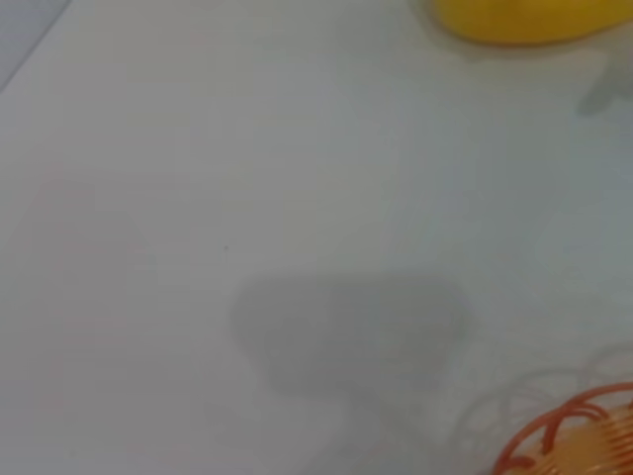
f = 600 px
For point (18, 235) and point (550, 247), whose distance to the camera is larger? -> Point (18, 235), by depth.
What's the additional depth of point (193, 68) compared with point (264, 256) (centimeters)? -> Close to 8.3cm.
nearer the camera? point (288, 421) or the banana at (514, 20) -> Point (288, 421) is closer.
How far does point (25, 331) lie from the point of view of this shot (centimeters)? -> About 30.8cm from the camera.
From this vantage point, how far off is point (363, 355) (centimeters)? -> Depth: 27.2cm.
